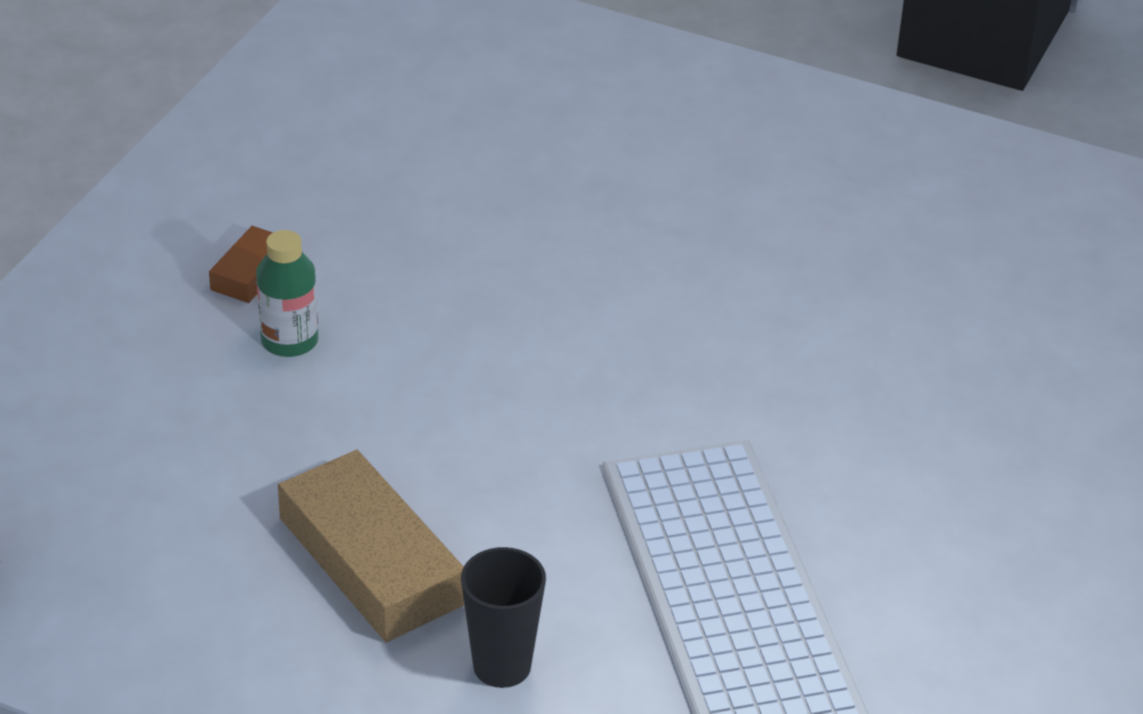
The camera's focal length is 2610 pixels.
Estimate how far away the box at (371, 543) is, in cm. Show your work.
True span ≈ 8.5 cm
Edge pixels: (331, 578), (412, 509)
Span in the image = √((412 - 331)² + (578 - 509)²) = 106 px
Distance from the camera = focal length · true span / span in the image = 2610 · 8.5 / 106 = 209.3 cm
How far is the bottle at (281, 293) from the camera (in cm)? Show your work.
True span ≈ 5.1 cm
Edge pixels: (257, 295), (315, 292)
Span in the image = √((315 - 257)² + (295 - 292)²) = 58 px
Distance from the camera = focal length · true span / span in the image = 2610 · 5.1 / 58 = 229.5 cm
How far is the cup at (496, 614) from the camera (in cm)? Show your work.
True span ≈ 11.1 cm
Edge pixels: (485, 683), (508, 547)
Span in the image = √((508 - 485)² + (683 - 547)²) = 138 px
Distance from the camera = focal length · true span / span in the image = 2610 · 11.1 / 138 = 209.9 cm
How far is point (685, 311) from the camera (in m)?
2.39
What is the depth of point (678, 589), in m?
2.10
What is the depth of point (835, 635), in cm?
209.1
